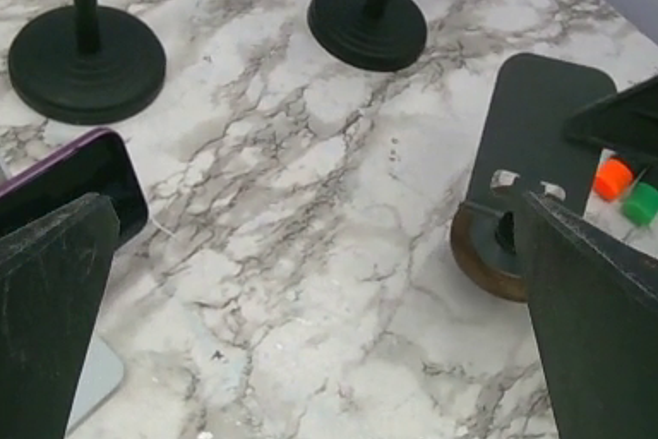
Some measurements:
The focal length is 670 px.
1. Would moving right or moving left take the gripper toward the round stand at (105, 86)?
Left.
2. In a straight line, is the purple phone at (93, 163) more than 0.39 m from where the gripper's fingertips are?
No.
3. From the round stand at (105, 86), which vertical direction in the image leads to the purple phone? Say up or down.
Down.
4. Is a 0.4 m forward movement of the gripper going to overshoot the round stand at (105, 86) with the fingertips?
Yes.
